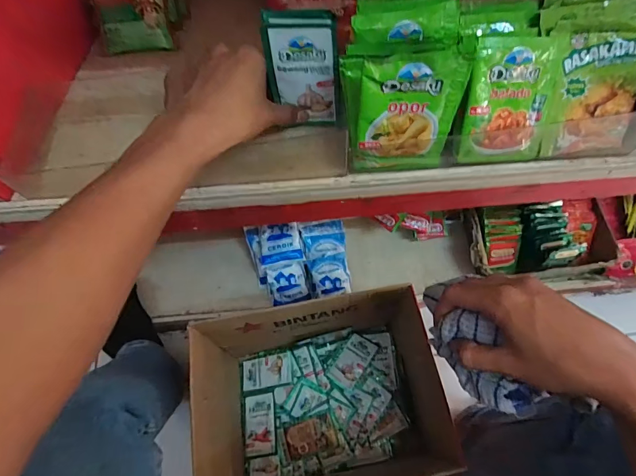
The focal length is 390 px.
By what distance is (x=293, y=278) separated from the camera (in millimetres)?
734

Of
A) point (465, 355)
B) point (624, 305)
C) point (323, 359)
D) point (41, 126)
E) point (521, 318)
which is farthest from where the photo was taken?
point (624, 305)

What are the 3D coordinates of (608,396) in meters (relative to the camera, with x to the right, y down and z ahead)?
(0.186, 0.102, 0.230)

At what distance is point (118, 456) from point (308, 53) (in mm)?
372

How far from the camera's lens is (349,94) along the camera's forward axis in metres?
0.332

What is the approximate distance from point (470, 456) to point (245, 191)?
0.515 m

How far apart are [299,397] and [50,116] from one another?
56.5cm

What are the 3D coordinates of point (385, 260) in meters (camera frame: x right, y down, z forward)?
(0.146, 0.047, 0.816)

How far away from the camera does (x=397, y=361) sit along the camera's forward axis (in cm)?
73.2

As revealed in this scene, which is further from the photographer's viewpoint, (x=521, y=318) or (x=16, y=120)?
(x=16, y=120)

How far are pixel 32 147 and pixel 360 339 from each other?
583 millimetres

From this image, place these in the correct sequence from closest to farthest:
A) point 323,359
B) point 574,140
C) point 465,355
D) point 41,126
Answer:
1. point 465,355
2. point 574,140
3. point 41,126
4. point 323,359

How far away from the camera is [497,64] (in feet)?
1.075

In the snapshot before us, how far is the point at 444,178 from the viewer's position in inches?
15.12

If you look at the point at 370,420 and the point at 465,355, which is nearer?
the point at 465,355

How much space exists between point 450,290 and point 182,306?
0.608 meters

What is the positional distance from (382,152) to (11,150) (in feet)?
1.120

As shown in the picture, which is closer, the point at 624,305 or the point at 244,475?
the point at 244,475

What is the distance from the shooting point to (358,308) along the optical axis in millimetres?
604

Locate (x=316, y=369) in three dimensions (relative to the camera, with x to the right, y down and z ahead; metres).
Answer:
(-0.001, 0.250, 0.742)

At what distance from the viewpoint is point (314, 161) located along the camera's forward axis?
413mm

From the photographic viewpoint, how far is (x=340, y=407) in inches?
27.59

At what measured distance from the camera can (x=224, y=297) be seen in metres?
0.813
